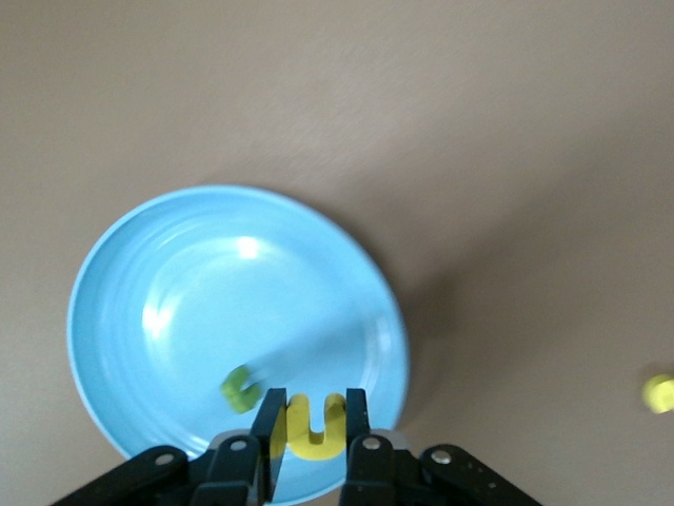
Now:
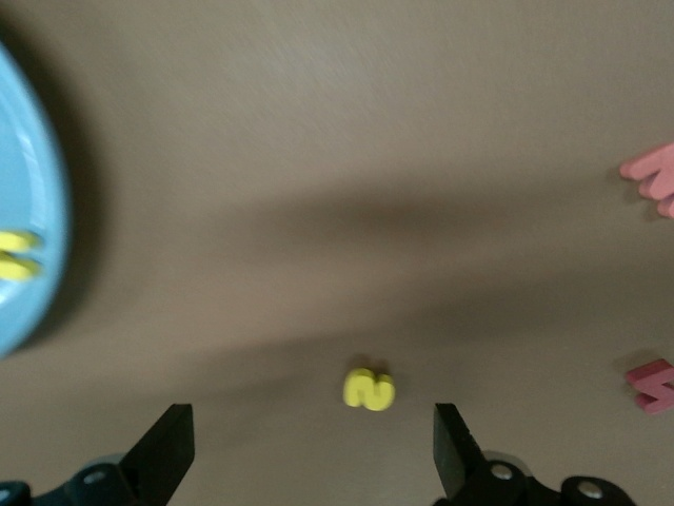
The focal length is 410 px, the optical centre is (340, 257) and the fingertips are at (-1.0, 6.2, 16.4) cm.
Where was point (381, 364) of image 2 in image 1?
[672, 366]
